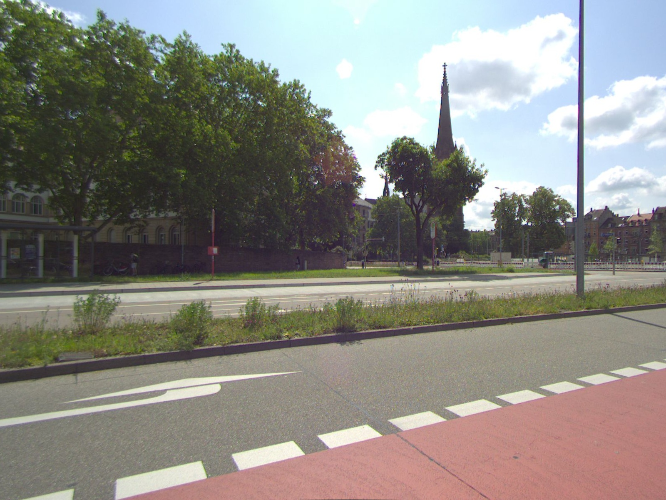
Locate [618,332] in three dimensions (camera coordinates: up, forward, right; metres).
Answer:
(-1.50, 7.50, 5.40)

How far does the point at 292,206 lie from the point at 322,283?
29950 millimetres

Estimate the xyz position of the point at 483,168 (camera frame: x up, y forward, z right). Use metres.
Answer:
(6.39, 32.78, 12.20)

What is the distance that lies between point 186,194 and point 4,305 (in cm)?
1571

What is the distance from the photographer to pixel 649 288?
44.4 ft

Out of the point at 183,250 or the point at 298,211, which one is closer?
the point at 183,250

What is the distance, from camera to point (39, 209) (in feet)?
199

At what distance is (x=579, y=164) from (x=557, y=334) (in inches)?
269

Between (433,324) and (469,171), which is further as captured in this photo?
(469,171)

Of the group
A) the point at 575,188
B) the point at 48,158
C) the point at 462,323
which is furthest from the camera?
the point at 48,158

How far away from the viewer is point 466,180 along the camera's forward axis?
107ft

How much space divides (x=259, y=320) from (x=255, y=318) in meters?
0.28

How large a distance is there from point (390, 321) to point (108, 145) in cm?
2324

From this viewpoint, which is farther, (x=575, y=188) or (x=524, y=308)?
(x=575, y=188)

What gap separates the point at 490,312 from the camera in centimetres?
898

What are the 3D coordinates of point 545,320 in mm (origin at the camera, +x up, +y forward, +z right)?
(-1469, 8699, 4634)

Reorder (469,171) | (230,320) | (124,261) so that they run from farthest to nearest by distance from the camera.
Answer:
(469,171), (124,261), (230,320)

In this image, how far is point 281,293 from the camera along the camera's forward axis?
16401 mm

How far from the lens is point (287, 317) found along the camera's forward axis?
7253 mm

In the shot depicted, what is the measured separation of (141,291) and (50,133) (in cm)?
1093

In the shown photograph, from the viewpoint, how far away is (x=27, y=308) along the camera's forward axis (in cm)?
1186

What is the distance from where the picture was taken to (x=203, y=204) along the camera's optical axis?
3056 centimetres

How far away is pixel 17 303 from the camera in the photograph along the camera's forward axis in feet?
44.2
